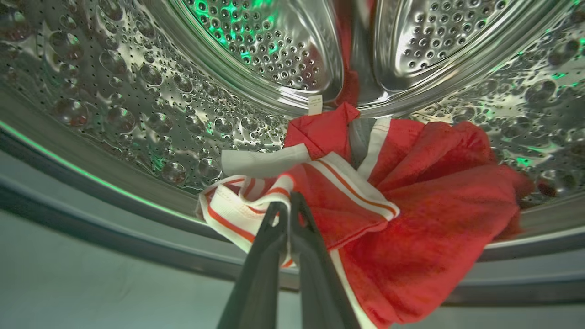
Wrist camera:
the red clothes near 411,201 depth value = 12.7 centimetres.
camera depth of the spot at 152,252 = 13.2 centimetres.
camera depth of the spot at 156,281 = 12.5 centimetres.
lens-to-spot at 118,226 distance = 12.9 centimetres.
viewer distance to the spot at 71,219 = 11.6 centimetres.
